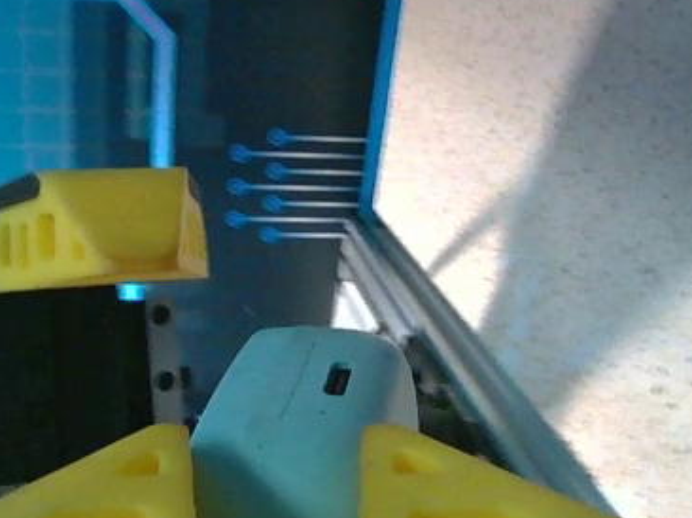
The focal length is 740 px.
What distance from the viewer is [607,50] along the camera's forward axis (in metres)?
0.379

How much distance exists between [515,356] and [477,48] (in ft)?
0.692

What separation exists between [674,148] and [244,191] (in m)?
0.498

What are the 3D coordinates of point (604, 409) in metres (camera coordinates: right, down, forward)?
(0.128, 0.074, 0.392)

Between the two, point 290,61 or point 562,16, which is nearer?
point 562,16

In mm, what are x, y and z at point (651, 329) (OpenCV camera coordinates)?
(138, 31, 357)

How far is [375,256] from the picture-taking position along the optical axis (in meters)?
0.717

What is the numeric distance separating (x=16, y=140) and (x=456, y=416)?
478mm

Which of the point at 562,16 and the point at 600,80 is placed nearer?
the point at 600,80

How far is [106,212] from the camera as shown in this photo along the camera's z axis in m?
0.150

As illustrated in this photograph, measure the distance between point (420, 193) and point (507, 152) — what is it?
0.485 ft

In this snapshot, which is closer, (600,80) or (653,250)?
(653,250)

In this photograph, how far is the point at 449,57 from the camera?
563 millimetres

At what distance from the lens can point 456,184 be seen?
0.552 metres

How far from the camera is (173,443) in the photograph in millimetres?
85

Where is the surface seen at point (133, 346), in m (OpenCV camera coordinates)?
(-0.062, 0.025, 0.213)

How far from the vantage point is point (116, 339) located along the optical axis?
0.690 ft

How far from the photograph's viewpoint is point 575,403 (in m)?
0.415

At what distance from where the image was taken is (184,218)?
153 millimetres

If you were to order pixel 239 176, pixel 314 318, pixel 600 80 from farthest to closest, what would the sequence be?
pixel 314 318
pixel 239 176
pixel 600 80

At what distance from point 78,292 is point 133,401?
0.115 feet

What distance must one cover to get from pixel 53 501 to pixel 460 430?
18.65 inches

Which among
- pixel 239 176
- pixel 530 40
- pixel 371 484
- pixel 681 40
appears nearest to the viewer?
pixel 371 484
